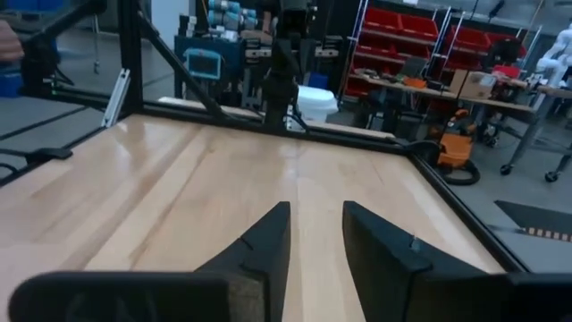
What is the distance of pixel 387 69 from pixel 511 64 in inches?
58.19

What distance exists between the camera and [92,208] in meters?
0.380

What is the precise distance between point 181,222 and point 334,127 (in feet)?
1.980

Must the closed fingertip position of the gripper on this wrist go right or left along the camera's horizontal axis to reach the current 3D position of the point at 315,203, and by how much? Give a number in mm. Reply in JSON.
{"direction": "right", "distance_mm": 35}

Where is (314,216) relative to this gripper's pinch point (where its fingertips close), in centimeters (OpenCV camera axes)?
(3.1, 6.4, 34.3)

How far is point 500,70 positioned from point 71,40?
6079 millimetres

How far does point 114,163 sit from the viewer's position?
1.609 ft

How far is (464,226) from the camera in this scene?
496 mm

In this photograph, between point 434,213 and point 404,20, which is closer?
point 434,213

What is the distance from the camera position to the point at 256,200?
0.464 m

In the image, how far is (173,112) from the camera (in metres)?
0.725

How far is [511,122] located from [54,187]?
14.509ft

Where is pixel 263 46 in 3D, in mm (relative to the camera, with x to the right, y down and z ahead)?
(-46, -220, 540)

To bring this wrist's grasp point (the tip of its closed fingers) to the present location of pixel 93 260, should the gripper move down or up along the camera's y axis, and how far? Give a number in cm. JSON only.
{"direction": "down", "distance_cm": 8.7}

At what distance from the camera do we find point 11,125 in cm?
224.4

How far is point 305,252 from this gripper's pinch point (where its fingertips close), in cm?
28.3

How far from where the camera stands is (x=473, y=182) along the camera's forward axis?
9.017 feet

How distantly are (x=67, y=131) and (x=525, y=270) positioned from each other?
9.466ft

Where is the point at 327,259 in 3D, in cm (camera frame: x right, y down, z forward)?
(5.1, 12.4, 36.9)

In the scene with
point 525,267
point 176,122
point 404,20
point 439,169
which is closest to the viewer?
point 525,267

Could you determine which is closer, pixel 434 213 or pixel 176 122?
pixel 434 213

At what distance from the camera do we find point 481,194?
101.19 inches

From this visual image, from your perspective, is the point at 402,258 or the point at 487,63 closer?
the point at 402,258

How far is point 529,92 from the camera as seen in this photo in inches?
113.70

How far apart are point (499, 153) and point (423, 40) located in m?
1.744

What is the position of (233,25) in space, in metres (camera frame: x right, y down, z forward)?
(-0.477, -1.211, 2.529)

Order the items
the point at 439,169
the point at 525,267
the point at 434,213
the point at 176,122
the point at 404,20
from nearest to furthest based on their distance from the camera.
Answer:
the point at 525,267, the point at 434,213, the point at 176,122, the point at 439,169, the point at 404,20
